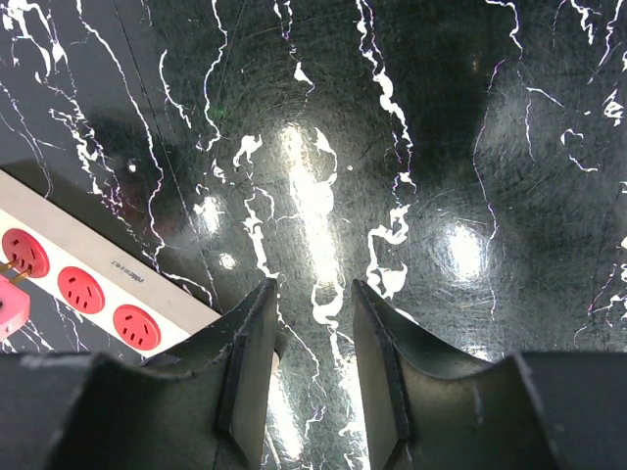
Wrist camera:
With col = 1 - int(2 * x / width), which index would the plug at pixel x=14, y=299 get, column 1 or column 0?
column 1
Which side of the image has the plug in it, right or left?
left
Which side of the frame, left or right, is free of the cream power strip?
right
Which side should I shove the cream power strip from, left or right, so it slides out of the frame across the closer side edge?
right
